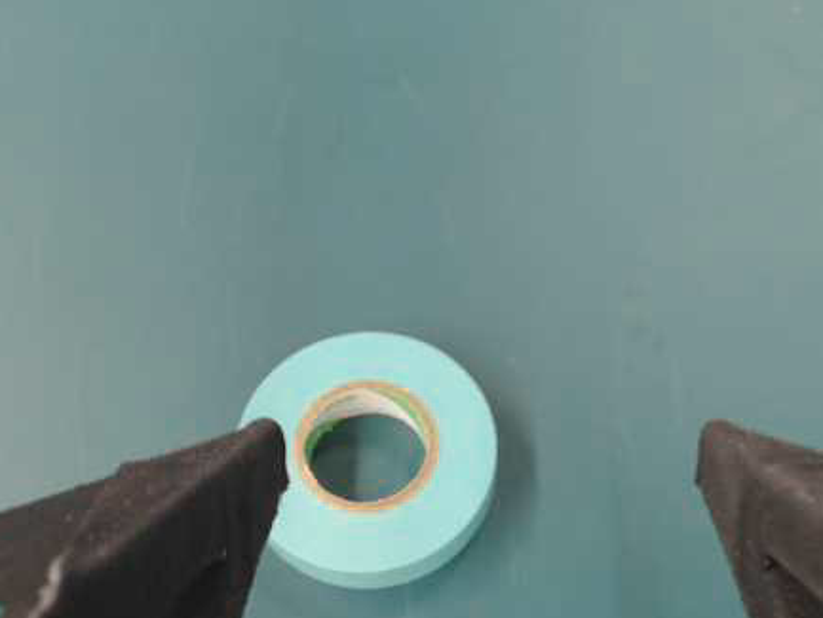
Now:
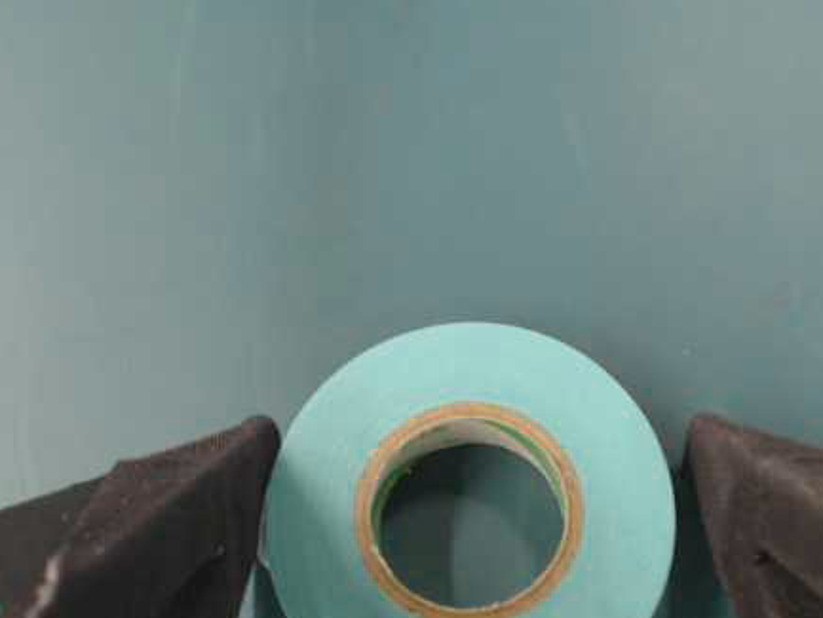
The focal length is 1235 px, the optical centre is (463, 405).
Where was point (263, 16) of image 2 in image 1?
[243, 141]
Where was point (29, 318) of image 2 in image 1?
[79, 328]
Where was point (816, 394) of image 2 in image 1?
[594, 386]
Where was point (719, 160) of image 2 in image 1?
[539, 241]
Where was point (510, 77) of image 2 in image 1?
[406, 185]
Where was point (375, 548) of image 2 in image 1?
[306, 467]
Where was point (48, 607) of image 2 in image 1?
on the gripper
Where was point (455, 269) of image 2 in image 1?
[365, 304]
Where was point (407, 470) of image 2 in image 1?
[330, 428]
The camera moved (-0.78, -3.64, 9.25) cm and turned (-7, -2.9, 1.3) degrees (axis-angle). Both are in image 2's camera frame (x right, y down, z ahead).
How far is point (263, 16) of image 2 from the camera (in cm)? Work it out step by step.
Same point in image 1: (243, 141)
Lens distortion: small
With the camera's turn undone = (243, 141) rotated by (7, 2.9, -1.3) degrees = (293, -14)
Disparity in x = 293 − 263 = 30 px
Pixels from centre = 293 − 463 = -170 px
Depth = (focal length × move right − pixels from centre × move ahead) / disparity = (1235 × (-0.78) − (-170) × 9.25) / 30 = (-963.3 − (-1572.5)) / 30 = 609.2 / 30 = 20.3 cm
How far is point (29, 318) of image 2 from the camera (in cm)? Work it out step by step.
Same point in image 1: (79, 328)
Lens distortion: small
With the camera's turn undone = (79, 328) rotated by (7, 2.9, -1.3) degrees = (138, 185)
Disparity in y = 185 − 318 = -133 px
Pixels from centre = 185 − 405 = -220 px
Depth = (focal length × move down − pixels from centre × move ahead) / disparity = (1235 × (-3.64) − (-220) × 9.25) / (-133) = (-4495.4 − (-2035)) / (-133) = -2460.4 / (-133) = 18.5 cm
